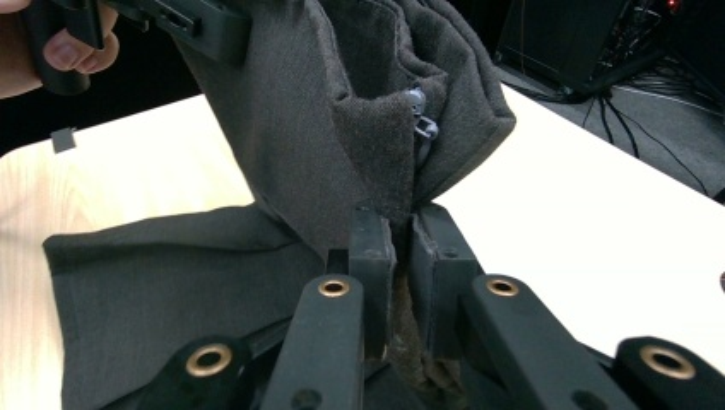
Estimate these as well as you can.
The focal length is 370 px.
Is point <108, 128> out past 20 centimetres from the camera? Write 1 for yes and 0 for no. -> 1
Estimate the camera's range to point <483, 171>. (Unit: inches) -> Roughly 15.5 inches
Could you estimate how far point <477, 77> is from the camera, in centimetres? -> Roughly 9.2 centimetres
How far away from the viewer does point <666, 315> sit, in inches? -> Roughly 11.0 inches
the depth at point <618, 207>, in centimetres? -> Roughly 35.5 centimetres
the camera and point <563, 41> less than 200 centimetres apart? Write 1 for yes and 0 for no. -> 1
